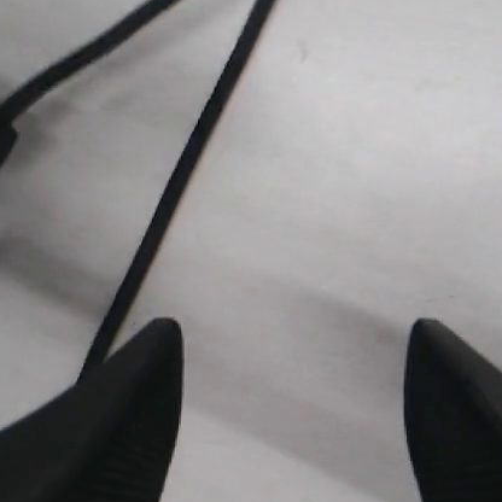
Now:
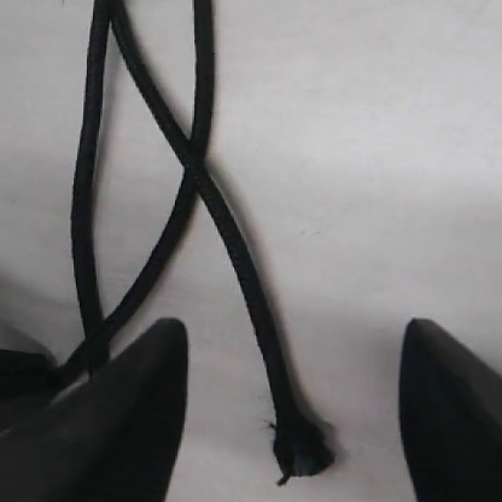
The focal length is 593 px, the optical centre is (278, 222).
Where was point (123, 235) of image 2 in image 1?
[352, 321]
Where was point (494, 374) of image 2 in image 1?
on the gripper
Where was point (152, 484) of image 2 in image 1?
on the gripper
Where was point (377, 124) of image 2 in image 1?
out of view
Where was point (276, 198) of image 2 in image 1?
out of view
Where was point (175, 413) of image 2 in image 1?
on the gripper
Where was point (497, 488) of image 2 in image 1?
on the gripper
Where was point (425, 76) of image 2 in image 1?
out of view
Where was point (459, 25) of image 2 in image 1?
out of view
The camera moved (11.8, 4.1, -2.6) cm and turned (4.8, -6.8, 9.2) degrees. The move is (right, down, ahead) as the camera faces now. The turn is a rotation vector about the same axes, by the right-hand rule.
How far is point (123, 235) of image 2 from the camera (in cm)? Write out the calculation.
Same point in image 1: (352, 321)
Lens distortion: small
Corrected for the turn = (352, 321) rotated by (-4.8, 6.8, -9.2) degrees = (446, 356)
Shift in x = 446 - 123 = 323 px
Pixels from centre = 446 - 278 = 168 px
Depth = (focal length * move right - pixels from centre * move ahead) / shift = (593 * 11.8 - 168 * (-2.6)) / 323 = (6997.4 - (-436.8)) / 323 = 7434.2 / 323 = 23.0 cm
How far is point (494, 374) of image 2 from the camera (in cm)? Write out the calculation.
Same point in image 1: it moves with the camera, so can't triangulate
Depth by eye: about 9.4 cm
